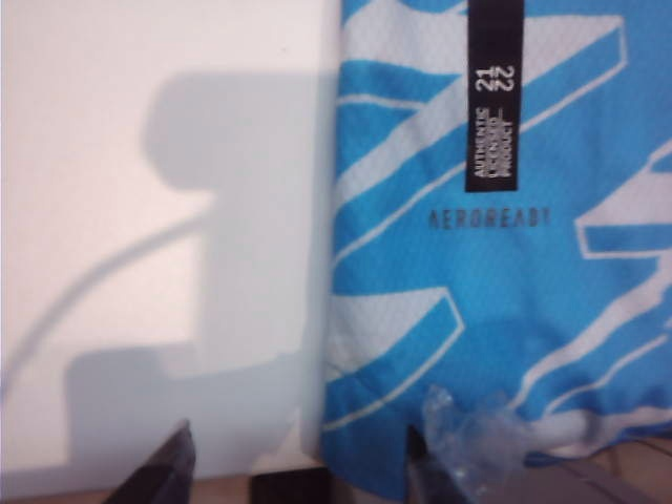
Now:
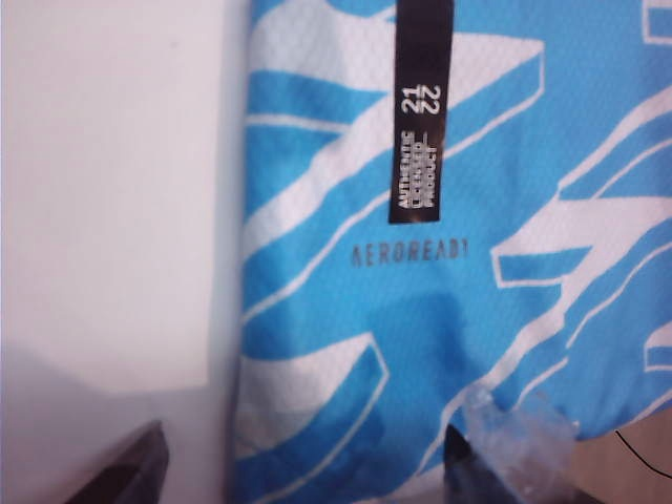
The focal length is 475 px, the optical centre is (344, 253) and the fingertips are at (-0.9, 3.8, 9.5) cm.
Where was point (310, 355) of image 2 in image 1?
[386, 295]
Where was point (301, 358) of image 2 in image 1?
[379, 296]
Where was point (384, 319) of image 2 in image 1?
[461, 278]
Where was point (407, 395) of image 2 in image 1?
[484, 350]
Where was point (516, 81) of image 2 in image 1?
[593, 56]
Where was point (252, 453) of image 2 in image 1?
[338, 375]
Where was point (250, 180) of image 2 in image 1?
[339, 148]
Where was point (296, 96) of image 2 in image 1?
[376, 79]
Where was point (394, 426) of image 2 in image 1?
[469, 375]
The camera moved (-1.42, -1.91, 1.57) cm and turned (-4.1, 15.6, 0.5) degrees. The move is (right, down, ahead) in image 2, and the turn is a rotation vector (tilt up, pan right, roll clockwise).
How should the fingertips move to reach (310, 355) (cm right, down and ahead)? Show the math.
Same point in image 1: (386, 295)
Lens distortion: small
Corrected for the turn = (386, 295) rotated by (4.1, -15.6, -0.5) degrees = (256, 261)
Disparity in y = 261 − 355 = -94 px
Pixels from centre = 261 − 253 = 8 px
Depth = (focal length × move down − pixels from centre × move ahead) ÷ disparity = (475 × (-1.91) − 8 × 1.57) ÷ (-94) = (-907.25 − 12.56) ÷ (-94) = -919.81 ÷ (-94) = 9.8 cm
Right of the camera = (x − centre x) × depth ÷ focal length = (310 − 344) × 9.8 ÷ 475 = -0.7 cm
Down from the camera = (y − centre y) × depth ÷ focal length = (355 − 253) × 9.8 ÷ 475 = 2.1 cm
From the fingertips = (right, down, depth) − fingertips = (-0.7, 2.1, 9.8) − (-0.9, 3.8, 9.5) = (0.2, -1.7, 0.3) cm
Between the fingers? maybe
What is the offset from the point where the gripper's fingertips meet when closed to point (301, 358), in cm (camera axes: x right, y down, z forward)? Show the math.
Same point in image 1: (379, 296)
Lens distortion: small
Corrected for the turn = (379, 296) rotated by (4.1, -15.6, -0.5) degrees = (249, 262)
Disparity in y = 262 − 358 = -96 px
Pixels from centre = 262 − 253 = 9 px
Depth = (focal length × move down − pixels from centre × move ahead) ÷ disparity = (475 × (-1.91) − 9 × 1.57) ÷ (-96) = (-907.25 − 14.13) ÷ (-96) = -921.38 ÷ (-96) = 9.6 cm
Right of the camera = (x − centre x) × depth ÷ focal length = (301 − 344) × 9.6 ÷ 475 = -0.9 cm
Down from the camera = (y − centre y) × depth ÷ focal length = (358 − 253) × 9.6 ÷ 475 = 2.1 cm
From the fingertips = (right, down, depth) − fingertips = (-0.9, 2.1, 9.6) − (-0.9, 3.8, 9.5) = (0.0, -1.7, 0.1) cm
Between the fingers? maybe
